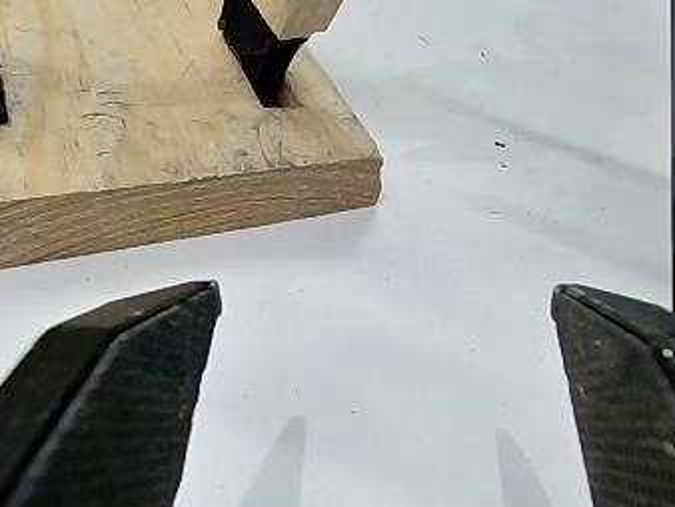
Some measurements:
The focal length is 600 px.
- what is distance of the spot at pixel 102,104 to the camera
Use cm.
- 19.4cm
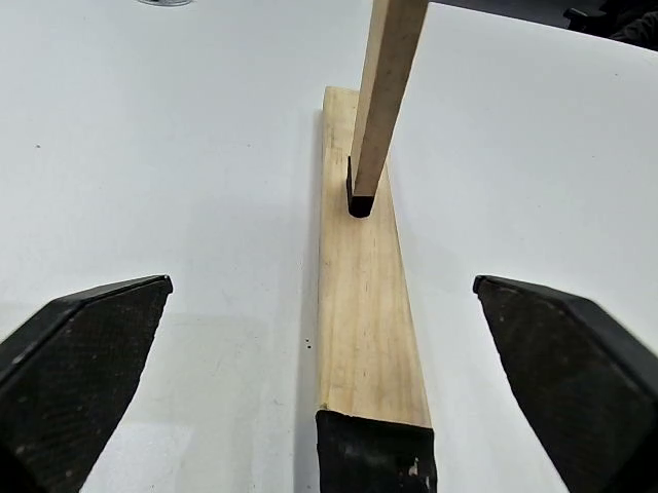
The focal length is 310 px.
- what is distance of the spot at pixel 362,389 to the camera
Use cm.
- 9.5cm
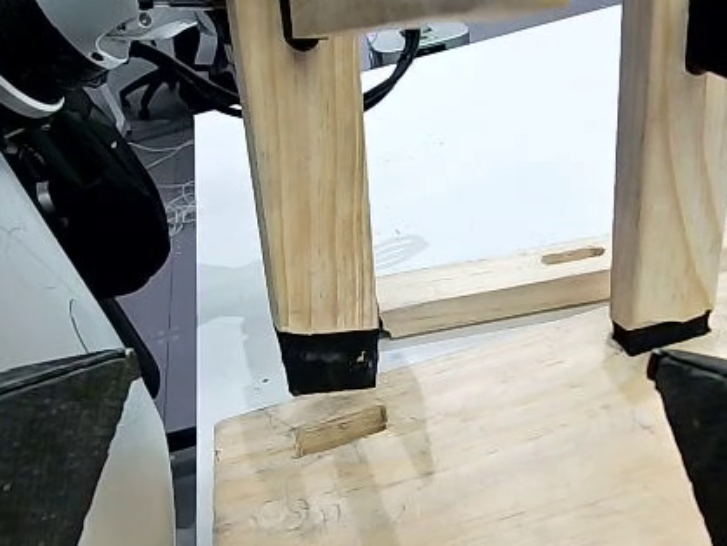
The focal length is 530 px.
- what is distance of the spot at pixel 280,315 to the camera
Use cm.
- 18.7cm
